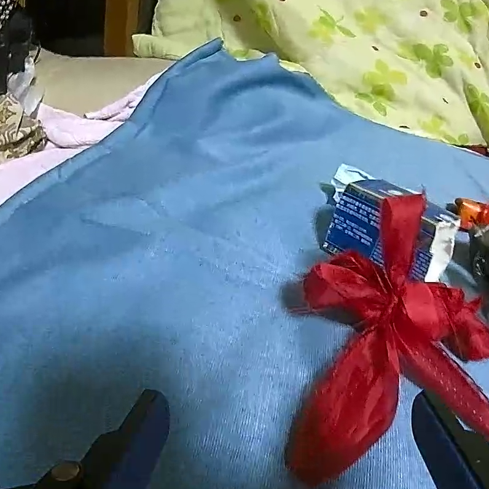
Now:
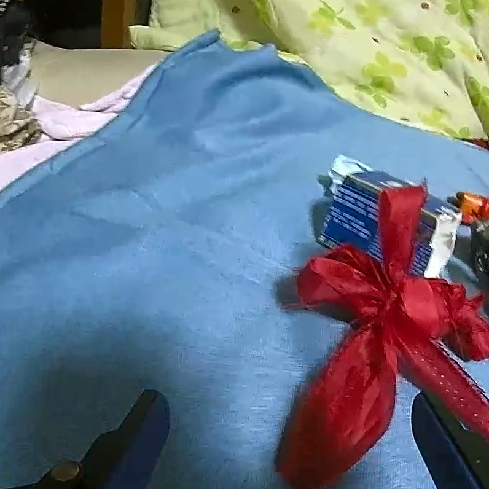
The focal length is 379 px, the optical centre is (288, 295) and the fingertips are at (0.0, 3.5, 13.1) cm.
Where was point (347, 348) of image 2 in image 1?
[351, 350]
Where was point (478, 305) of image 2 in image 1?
[476, 307]
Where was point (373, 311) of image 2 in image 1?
[376, 315]
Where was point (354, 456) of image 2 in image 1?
[358, 453]
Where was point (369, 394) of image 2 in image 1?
[372, 393]
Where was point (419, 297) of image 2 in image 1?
[419, 301]
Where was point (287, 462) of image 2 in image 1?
[292, 459]
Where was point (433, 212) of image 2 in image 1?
[432, 219]
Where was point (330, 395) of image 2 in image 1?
[335, 395]
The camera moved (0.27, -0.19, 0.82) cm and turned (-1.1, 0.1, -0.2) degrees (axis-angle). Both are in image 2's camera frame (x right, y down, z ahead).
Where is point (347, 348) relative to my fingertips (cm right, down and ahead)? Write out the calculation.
Same point in image 1: (351, 350)
Lens distortion: small
Corrected for the turn = (351, 350) rotated by (1.1, -0.1, 0.2) degrees = (350, 343)
Disparity in y = 343 - 348 = -5 px, too small to triangulate
Depth ≈ 19.7 cm
Right of the camera = (x - centre x) * depth / focal length = (347 - 288) * 19.7 / 379 = 3.1 cm
Down from the camera = (y - centre y) * depth / focal length = (348 - 295) * 19.7 / 379 = 2.8 cm
From the fingertips = (right, down, depth) - fingertips = (3.1, 2.8, 19.7) - (0.0, 3.5, 13.1) = (3.1, -0.7, 6.6) cm
If I closed now, would that point be between the fingertips? no
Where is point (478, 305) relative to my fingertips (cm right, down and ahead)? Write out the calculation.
Same point in image 1: (476, 307)
Lens distortion: too large to triangulate
Depth ≈ 21.1 cm
Right of the camera ≈ 11.6 cm
Down from the camera ≈ 0.6 cm
From the fingertips = (right, down, depth) - fingertips = (11.6, 0.6, 21.1) - (0.0, 3.5, 13.1) = (11.6, -2.9, 8.0) cm
If I closed now, would that point be between the fingertips? no
